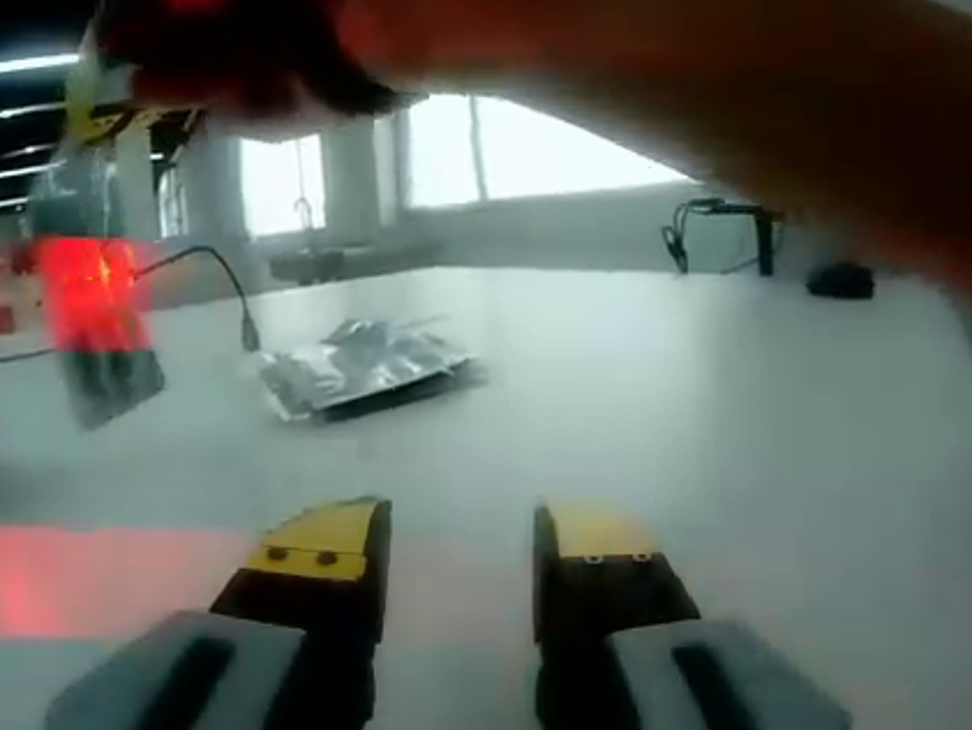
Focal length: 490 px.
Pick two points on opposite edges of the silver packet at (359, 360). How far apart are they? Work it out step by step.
True size ~ 15.4 cm
Edges: (267, 391), (436, 336)
Size in pixels = sqrt((436 - 267)**2 + (391 - 336)**2) = 178 px
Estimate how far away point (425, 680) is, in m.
0.101
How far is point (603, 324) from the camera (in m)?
0.501
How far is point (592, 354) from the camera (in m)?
0.398
